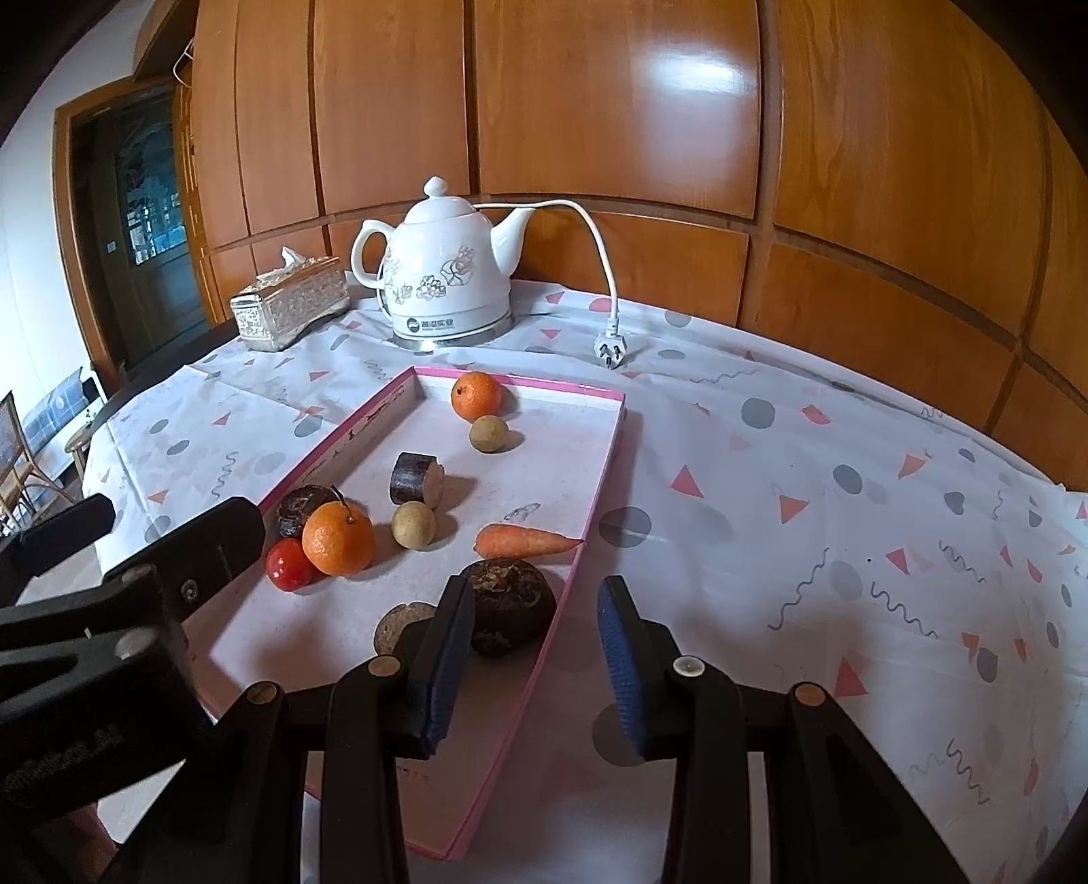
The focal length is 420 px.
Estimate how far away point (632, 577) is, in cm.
21.6
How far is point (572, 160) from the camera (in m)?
0.41
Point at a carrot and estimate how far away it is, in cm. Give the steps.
Pixel: (528, 541)
Endpoints: (475, 540), (581, 542)
Apparent size = sqrt((581 - 475)**2 + (542 - 540)**2) = 106 px
Real size ~ 5.6 cm
Distance = focal length * real size / apparent size = 420 * 5.6 / 106 = 22.2 cm
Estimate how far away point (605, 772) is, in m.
0.14
